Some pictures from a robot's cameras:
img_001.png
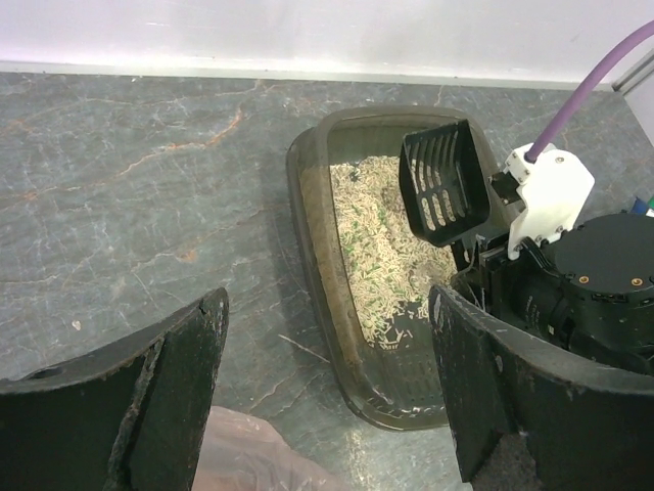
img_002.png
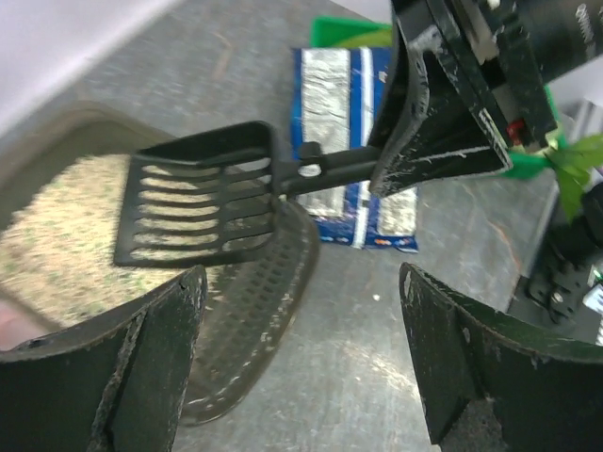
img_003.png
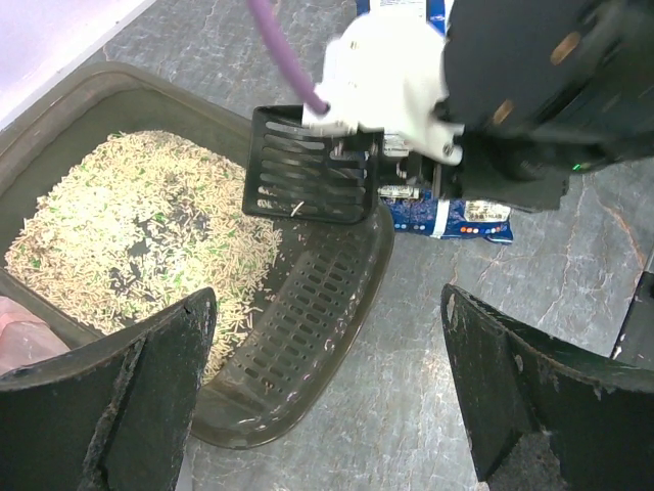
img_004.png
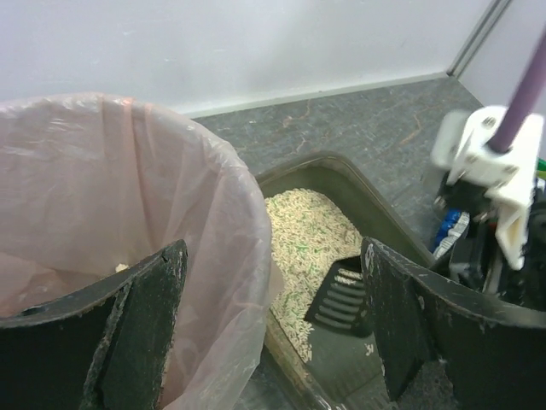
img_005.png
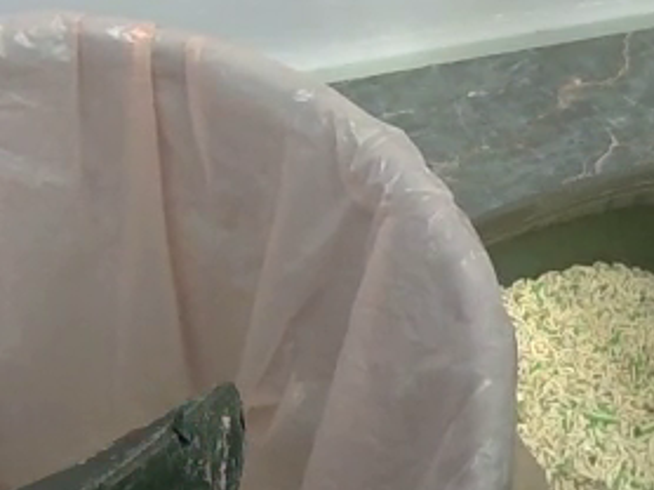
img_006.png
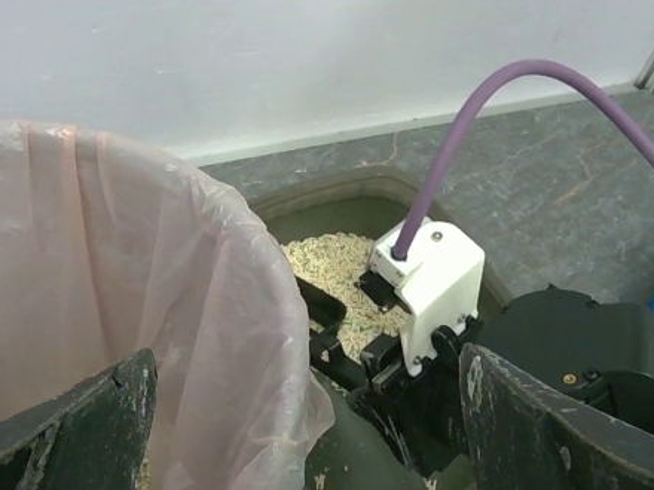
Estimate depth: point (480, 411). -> 12.9 centimetres from the camera.
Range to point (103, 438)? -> 11.0 centimetres.
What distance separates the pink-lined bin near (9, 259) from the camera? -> It's 30.5 centimetres away.
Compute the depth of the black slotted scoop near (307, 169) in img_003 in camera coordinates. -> About 33.5 centimetres.
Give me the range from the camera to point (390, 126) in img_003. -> Roughly 18.3 centimetres from the viewpoint.
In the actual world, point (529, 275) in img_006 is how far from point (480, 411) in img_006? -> Around 51.6 centimetres, point to point.
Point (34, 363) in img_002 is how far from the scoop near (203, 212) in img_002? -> Looks like 19.9 centimetres.
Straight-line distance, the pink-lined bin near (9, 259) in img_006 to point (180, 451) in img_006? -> roughly 14.0 centimetres
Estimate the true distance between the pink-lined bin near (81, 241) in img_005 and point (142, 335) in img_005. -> approx 4.8 centimetres
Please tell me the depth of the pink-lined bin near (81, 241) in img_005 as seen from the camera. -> 33.2 centimetres or so.
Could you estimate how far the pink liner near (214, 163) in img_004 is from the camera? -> Roughly 22.7 centimetres.
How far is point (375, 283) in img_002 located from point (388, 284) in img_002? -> Somewhere around 1.7 centimetres.
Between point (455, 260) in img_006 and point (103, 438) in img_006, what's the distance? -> The distance is about 22.2 centimetres.
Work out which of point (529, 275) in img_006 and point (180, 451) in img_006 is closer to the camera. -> Point (180, 451) in img_006 is closest.
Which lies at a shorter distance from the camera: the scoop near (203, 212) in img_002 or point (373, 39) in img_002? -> The scoop near (203, 212) in img_002 is nearer the lens.
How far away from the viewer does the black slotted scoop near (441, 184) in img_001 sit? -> Around 42.9 centimetres.
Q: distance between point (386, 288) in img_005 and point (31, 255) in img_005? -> About 14.7 centimetres.
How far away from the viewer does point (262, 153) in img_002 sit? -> Roughly 26.4 centimetres.
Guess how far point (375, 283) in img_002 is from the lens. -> About 46.7 centimetres from the camera.
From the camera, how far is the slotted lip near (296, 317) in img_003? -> Around 32.6 centimetres.
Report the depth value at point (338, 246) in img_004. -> It's roughly 51.4 centimetres from the lens.
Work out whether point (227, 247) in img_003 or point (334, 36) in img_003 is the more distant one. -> Looks like point (334, 36) in img_003.
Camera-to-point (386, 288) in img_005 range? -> That's 24.1 centimetres.
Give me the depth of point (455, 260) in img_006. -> Approximately 30.1 centimetres.
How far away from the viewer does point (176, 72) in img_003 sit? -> Looks like 50.9 centimetres.
